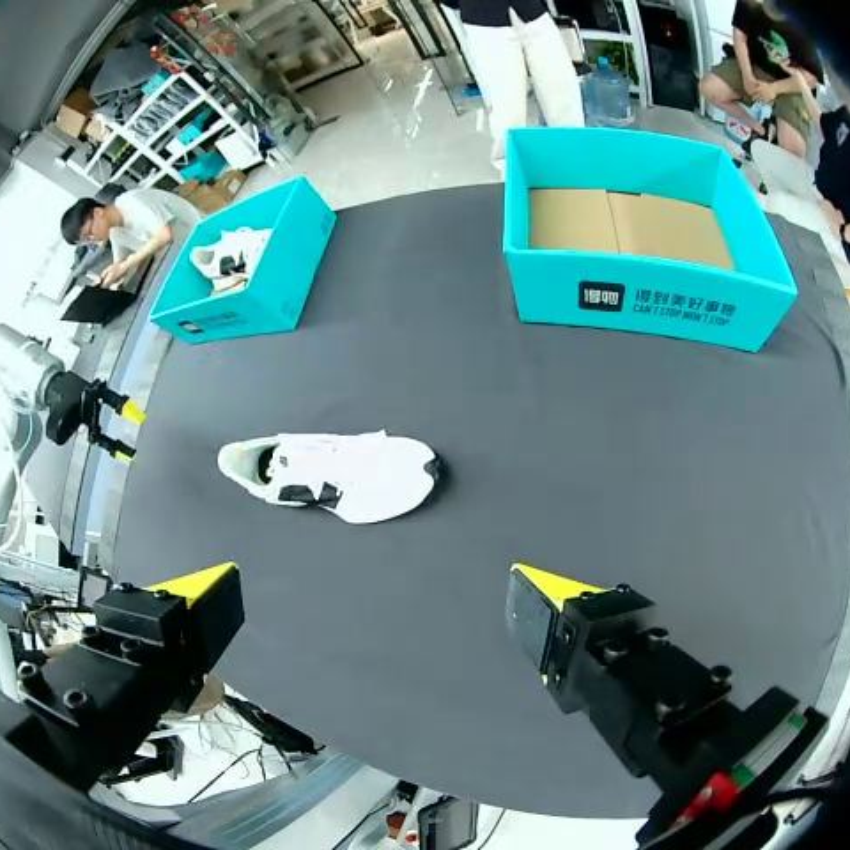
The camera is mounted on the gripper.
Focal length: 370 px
What distance separates the shoe located at (x=367, y=479) from the camera?
A. 46 cm
B. 85 cm

A.

the shoe located at (x=367, y=479), width
A. 69 cm
B. 10 cm
C. 19 cm
D. 36 cm

B.

